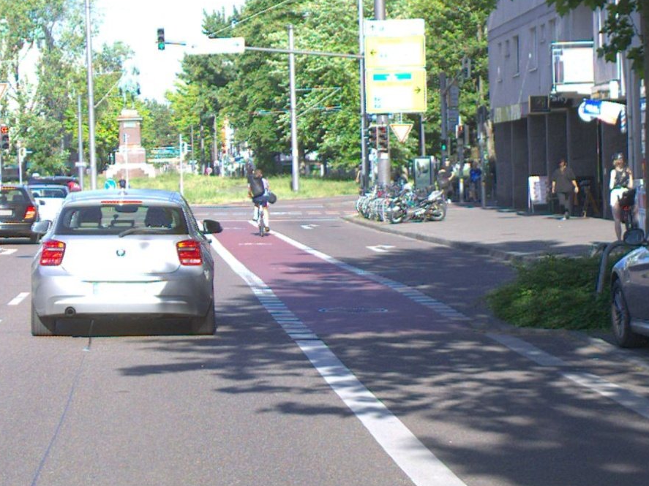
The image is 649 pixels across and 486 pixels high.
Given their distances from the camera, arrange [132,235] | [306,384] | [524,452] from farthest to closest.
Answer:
[132,235], [306,384], [524,452]

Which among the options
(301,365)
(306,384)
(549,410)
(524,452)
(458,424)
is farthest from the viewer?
(301,365)

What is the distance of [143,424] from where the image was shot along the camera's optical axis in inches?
604

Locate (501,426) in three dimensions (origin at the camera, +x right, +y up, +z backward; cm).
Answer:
(109, -113, -1562)

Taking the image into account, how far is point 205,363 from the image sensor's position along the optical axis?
20526 mm

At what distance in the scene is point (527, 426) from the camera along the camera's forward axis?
51.4 feet

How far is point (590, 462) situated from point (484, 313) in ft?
45.6

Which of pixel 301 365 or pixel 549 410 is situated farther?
pixel 301 365

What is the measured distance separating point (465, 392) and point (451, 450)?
12.7 ft

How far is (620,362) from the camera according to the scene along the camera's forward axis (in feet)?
68.8

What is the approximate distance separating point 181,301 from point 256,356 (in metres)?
1.73

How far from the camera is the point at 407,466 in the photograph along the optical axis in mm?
13301

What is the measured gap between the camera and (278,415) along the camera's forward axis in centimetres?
1602

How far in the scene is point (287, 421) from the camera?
15.8m

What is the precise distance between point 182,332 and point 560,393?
7185 mm

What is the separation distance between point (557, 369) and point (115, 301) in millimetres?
4586

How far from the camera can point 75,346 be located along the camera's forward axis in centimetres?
2210

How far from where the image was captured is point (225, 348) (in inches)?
885

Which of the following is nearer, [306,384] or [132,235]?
[306,384]

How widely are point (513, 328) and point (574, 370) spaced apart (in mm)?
4713

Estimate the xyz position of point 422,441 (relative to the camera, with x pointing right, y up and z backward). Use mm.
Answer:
(568, -1147, -14662)

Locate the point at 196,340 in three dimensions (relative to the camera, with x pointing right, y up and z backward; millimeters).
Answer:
(-1191, -905, -23367)
